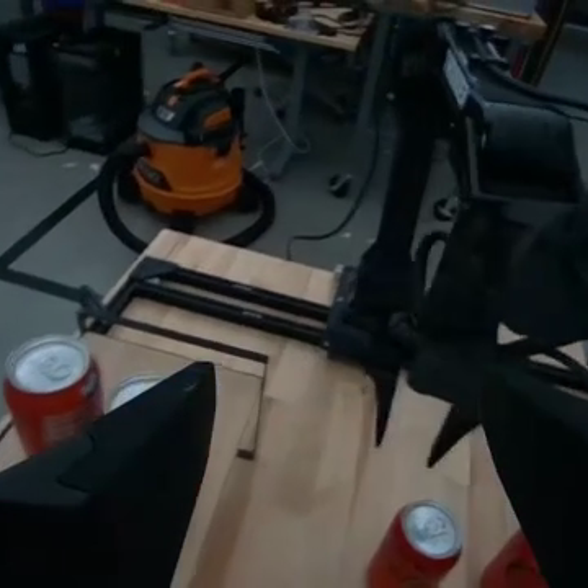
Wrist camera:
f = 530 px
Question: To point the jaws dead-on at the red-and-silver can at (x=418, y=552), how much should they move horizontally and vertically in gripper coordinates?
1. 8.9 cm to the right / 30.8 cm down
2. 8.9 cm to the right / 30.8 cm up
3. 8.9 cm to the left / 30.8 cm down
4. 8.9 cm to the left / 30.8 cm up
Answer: 1

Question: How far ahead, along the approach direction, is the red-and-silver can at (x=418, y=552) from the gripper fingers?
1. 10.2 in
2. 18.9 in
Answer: 1

